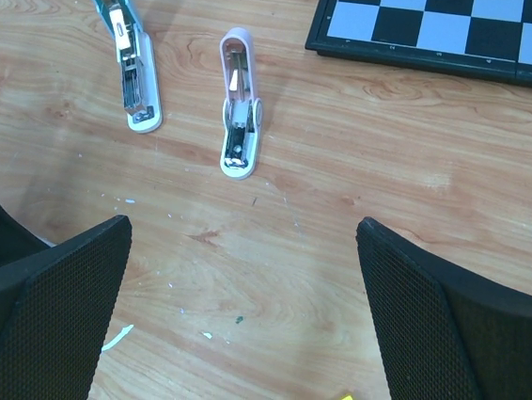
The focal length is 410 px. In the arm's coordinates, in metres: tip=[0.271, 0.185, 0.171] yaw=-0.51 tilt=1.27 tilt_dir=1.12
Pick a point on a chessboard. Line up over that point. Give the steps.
Chessboard: at (512, 14)
Going straight down, the gripper lands at: (291, 283)
Offset right in the image ≈ 0.180 m
Offset up in the image ≈ 0.194 m
Image right, in the arm's axes = (cos(yaw), sin(yaw)) = (cos(-0.51), sin(-0.51)) = (0.873, -0.488)
Image up, in the arm's axes = (-sin(yaw), cos(yaw)) = (0.488, 0.873)
Move = offset right × image right + offset up × image up = 0.180 × (0.873, -0.488) + 0.194 × (0.488, 0.873) = (0.252, 0.082) m
Goal = tip + move = (0.271, 0.185) + (0.252, 0.082) = (0.523, 0.267) m
Length of the move = √(0.252² + 0.082²) = 0.265 m
Lined up before the move (within 0.02 m)? 0.265 ≥ 0.02, so no
